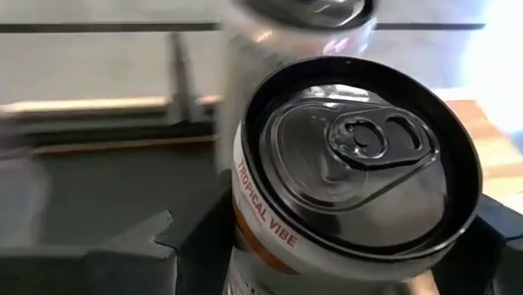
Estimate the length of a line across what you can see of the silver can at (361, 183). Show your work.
Physical size ≈ 5.4 cm
Opposite edges: (233, 179), (480, 187)
Size in the image = sqrt((480 - 233)^2 + (187 - 179)^2) = 247 px
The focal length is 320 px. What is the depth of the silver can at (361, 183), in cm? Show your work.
Distance = focal length * physical size / size in the image = 320 * 5.4 / 247 = 7.0 cm
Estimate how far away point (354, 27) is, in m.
0.102
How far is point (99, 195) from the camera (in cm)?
21.1
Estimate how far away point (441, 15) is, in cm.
215.5
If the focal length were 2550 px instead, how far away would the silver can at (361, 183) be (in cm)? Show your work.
Distance = focal length * physical size / size in the image = 2550 * 5.4 / 247 = 55.7 cm
